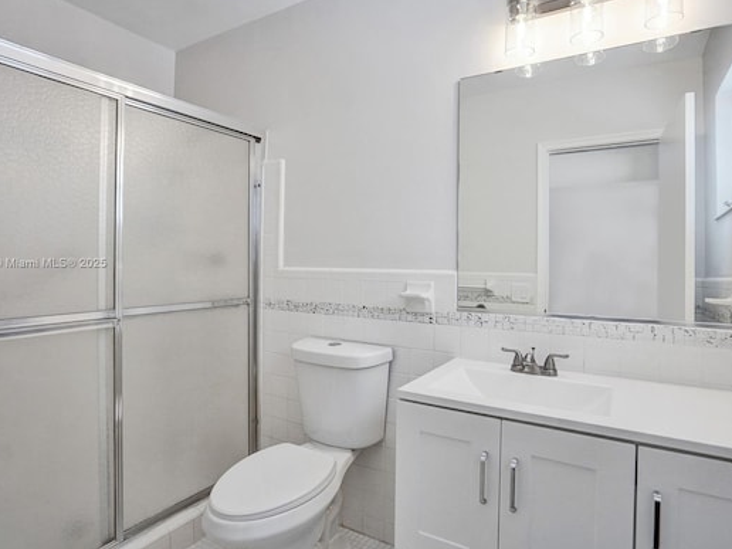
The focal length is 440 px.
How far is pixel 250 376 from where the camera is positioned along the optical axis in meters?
2.25

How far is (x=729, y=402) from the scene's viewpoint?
3.86 feet

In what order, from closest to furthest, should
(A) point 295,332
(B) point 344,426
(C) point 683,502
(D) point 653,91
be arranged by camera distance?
(C) point 683,502, (D) point 653,91, (B) point 344,426, (A) point 295,332

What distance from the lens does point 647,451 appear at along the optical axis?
3.24ft

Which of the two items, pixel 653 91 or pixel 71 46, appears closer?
pixel 653 91

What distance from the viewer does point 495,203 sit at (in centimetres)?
163

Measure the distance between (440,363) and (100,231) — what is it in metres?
1.37

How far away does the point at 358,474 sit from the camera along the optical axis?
194 centimetres

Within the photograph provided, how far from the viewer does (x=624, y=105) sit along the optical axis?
1413 millimetres

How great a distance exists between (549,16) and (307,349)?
1.54 meters

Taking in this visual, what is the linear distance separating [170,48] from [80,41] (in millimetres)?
493

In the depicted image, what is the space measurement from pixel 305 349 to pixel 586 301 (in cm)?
107

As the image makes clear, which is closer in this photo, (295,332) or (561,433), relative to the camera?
(561,433)

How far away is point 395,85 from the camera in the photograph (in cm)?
183

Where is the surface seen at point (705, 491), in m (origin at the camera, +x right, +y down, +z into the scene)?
(0.73, 0.47, 0.93)

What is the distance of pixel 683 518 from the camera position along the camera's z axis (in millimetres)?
955

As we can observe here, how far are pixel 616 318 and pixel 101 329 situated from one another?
182 cm

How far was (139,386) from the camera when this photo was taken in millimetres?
1789

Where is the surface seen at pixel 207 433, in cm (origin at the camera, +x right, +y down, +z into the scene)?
(-72, 73, 206)

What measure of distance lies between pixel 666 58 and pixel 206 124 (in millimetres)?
1808

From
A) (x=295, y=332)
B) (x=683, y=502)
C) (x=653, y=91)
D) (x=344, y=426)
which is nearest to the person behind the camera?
(x=683, y=502)

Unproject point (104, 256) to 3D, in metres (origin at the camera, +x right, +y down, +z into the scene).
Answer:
(-0.97, -0.07, 1.66)

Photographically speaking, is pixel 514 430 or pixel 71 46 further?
pixel 71 46
